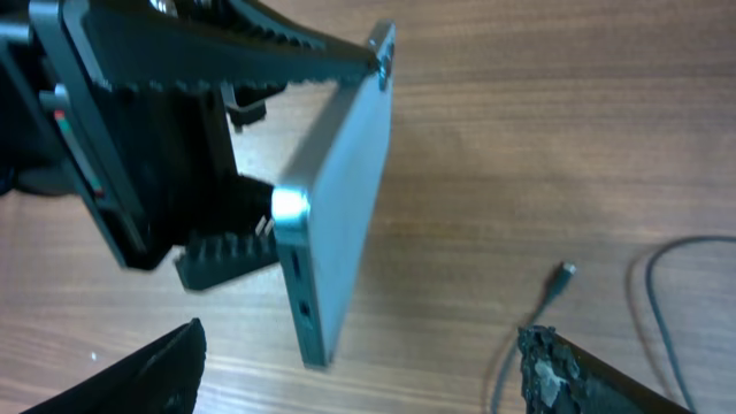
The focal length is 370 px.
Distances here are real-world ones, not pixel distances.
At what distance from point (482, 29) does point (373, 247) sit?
253 millimetres

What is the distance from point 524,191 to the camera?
0.35m

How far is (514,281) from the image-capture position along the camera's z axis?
339 millimetres

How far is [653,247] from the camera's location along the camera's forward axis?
32.0 centimetres

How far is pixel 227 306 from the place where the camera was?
39.1cm

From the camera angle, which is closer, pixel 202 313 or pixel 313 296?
pixel 313 296

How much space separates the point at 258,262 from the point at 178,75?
0.269 ft

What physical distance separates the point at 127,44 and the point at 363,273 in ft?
0.97

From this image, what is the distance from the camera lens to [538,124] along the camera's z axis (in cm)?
35.8

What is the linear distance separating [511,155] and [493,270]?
0.11m

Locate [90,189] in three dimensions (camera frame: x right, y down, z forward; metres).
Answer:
(-0.100, -0.006, 0.135)

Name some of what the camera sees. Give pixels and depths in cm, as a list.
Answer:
- charger (561, 276): 32.8 cm

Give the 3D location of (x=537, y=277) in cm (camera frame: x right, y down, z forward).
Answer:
(15.6, 6.5, 33.5)

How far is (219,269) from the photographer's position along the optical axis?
0.518ft

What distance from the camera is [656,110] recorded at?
1.111 feet

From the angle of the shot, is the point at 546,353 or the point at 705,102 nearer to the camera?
the point at 546,353

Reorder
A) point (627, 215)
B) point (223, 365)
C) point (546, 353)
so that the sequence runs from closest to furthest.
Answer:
point (546, 353) < point (627, 215) < point (223, 365)

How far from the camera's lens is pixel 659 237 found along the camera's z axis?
12.62 inches
